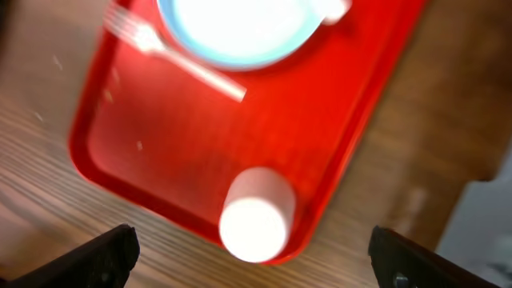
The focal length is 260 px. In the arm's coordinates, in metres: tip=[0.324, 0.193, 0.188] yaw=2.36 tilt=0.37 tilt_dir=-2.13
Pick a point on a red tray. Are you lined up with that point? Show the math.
Red tray: pixel (166, 140)
Spot straight below the gripper: (269, 163)
Gap right in the picture: about -0.121 m
Gap up in the picture: about 0.024 m
Picture right, in the arm's axes = (cos(yaw), sin(yaw)) = (cos(2.36), sin(2.36)) = (-0.710, 0.704)
Picture up, in the arm's axes = (-sin(yaw), cos(yaw)) = (-0.704, -0.710)
Move = gap right * picture right + gap up * picture up = -0.121 * (-0.710, 0.704) + 0.024 * (-0.704, -0.710) = (0.069, -0.102) m
Target = tip + move = (0.324, 0.193) + (0.069, -0.102) = (0.393, 0.091) m
Length of the move = sqrt(0.069^2 + (-0.102)^2) = 0.123 m
Lined up (within 0.02 m)? 0.123 >= 0.02, so no
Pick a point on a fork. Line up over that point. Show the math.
Fork: pixel (134, 30)
Spot straight below the gripper: (269, 163)
Gap right in the picture: about -0.156 m
Gap up in the picture: about 0.148 m
Picture right, in the arm's axes = (cos(yaw), sin(yaw)) = (cos(2.36), sin(2.36)) = (-0.710, 0.704)
Picture up, in the arm's axes = (-sin(yaw), cos(yaw)) = (-0.704, -0.710)
Move = gap right * picture right + gap up * picture up = -0.156 * (-0.710, 0.704) + 0.148 * (-0.704, -0.710) = (0.007, -0.215) m
Target = tip + move = (0.324, 0.193) + (0.007, -0.215) = (0.331, -0.022) m
Length of the move = sqrt(0.007^2 + (-0.215)^2) = 0.215 m
Lined up already (within 0.02 m)? 0.215 >= 0.02, so no
